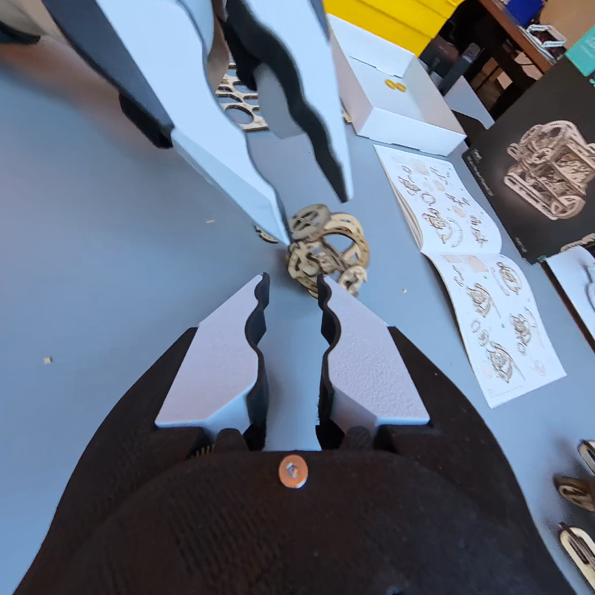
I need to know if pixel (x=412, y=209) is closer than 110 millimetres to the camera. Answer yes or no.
No.
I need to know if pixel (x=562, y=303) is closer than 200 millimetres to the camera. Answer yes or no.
No.
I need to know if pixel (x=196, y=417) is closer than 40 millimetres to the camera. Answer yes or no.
No.
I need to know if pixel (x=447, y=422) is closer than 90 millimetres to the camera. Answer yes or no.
Yes.
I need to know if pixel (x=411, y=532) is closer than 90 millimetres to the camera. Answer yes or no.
Yes.
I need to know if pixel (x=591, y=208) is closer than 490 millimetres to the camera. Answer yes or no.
Yes.
